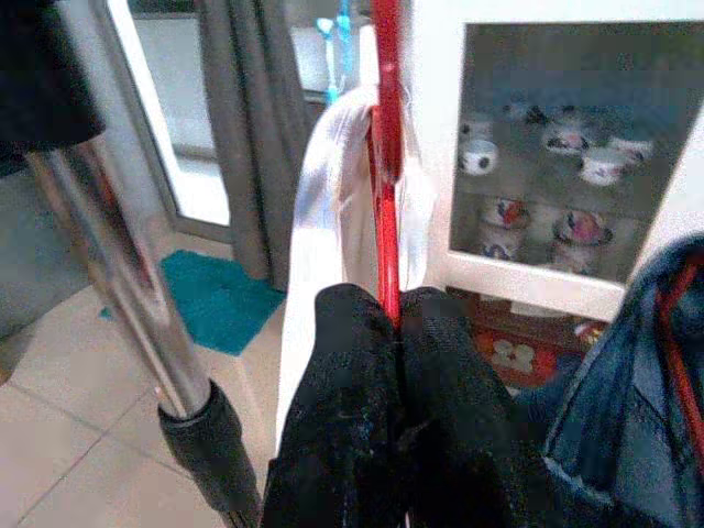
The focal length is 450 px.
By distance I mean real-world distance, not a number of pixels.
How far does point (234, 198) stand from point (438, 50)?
0.726 metres

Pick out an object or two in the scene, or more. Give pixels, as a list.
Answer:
- red wire hanger (384, 165)

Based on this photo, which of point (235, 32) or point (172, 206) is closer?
point (235, 32)

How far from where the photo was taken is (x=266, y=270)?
46.95 inches

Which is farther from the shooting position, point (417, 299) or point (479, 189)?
point (479, 189)

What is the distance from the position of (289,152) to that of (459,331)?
3.038 ft

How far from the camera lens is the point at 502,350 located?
81.6 cm

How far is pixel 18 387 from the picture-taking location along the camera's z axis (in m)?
1.116

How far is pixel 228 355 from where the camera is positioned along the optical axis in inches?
45.19

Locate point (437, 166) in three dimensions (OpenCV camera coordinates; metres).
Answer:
(0.109, -0.117, 0.572)

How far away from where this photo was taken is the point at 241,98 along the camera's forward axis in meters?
0.942

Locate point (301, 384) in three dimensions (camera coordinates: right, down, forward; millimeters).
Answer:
(-8, 19, 67)

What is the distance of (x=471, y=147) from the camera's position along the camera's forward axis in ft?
1.884

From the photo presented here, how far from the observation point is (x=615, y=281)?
0.605 metres

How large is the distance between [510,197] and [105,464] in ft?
3.137

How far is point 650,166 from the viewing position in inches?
21.08

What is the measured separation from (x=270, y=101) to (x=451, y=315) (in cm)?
90.6

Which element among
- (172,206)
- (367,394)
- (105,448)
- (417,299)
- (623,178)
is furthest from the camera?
(172,206)
